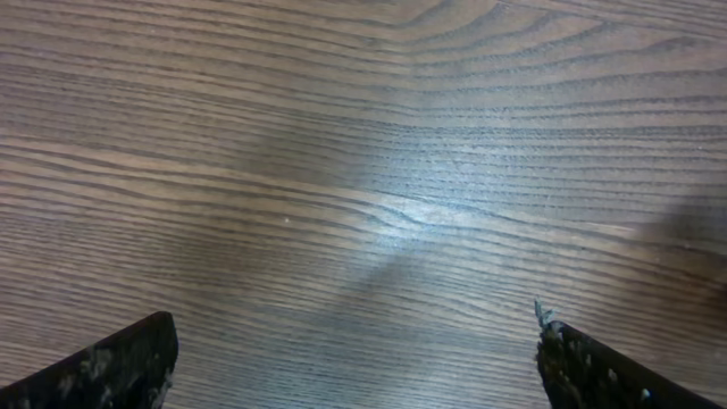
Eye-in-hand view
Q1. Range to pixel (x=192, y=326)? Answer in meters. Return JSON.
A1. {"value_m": 0.206}

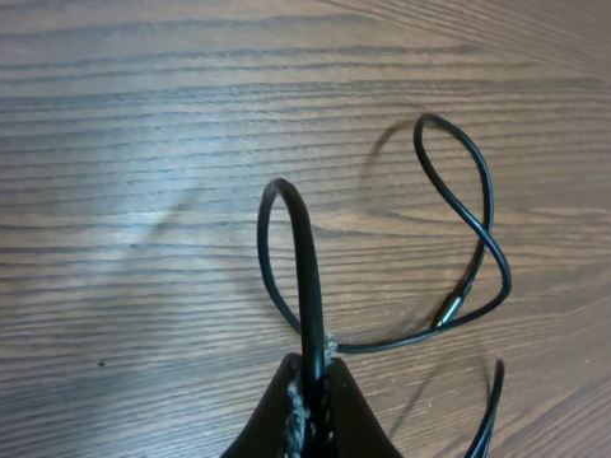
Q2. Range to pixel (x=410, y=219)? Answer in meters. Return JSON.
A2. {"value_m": 0.269}

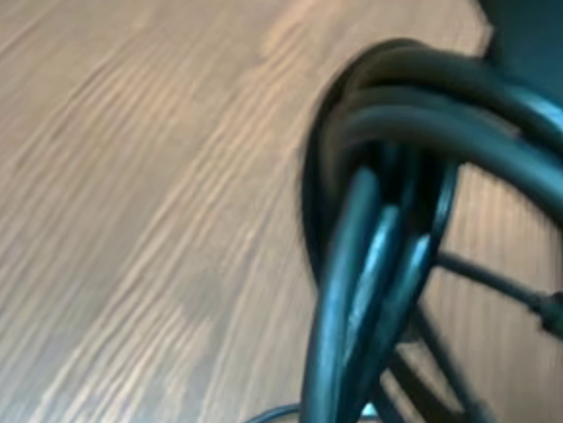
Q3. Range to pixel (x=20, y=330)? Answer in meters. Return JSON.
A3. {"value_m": 0.389}

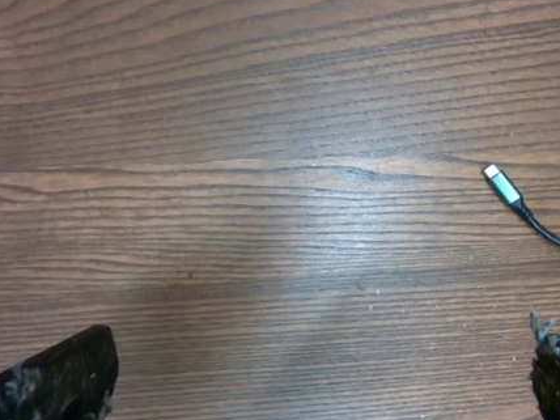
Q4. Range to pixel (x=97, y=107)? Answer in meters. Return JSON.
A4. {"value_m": 0.269}

